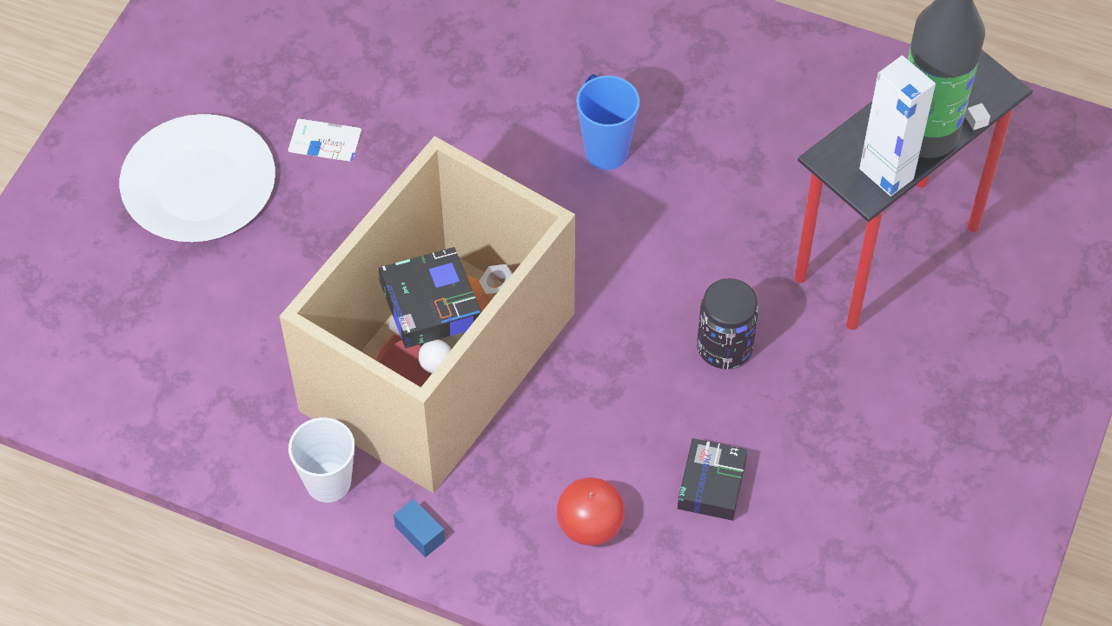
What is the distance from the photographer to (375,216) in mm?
2605

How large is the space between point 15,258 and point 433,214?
1.780 feet

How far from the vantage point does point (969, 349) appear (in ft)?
9.075

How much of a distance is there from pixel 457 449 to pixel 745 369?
14.64 inches

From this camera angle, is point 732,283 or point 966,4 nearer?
point 966,4

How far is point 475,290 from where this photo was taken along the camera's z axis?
8.935ft

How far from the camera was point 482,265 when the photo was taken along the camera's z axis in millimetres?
2812

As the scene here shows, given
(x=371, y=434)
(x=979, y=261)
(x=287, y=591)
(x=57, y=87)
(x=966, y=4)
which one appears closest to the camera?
(x=966, y=4)

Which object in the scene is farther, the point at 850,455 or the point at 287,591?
the point at 287,591

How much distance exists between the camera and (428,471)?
2622mm

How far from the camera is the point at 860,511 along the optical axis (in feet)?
8.698

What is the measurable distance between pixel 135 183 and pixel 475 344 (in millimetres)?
603

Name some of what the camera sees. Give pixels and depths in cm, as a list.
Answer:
- cup (607, 120): 290.8 cm
- box (712, 479): 264.0 cm

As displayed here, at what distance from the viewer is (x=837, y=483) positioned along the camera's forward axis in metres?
2.670

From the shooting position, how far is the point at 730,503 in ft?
8.607

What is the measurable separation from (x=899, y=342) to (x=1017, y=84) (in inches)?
13.89

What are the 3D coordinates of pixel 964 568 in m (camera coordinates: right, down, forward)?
(0.474, 0.296, 2.613)

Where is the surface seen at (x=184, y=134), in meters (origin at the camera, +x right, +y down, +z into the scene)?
(-0.482, -0.231, 2.923)
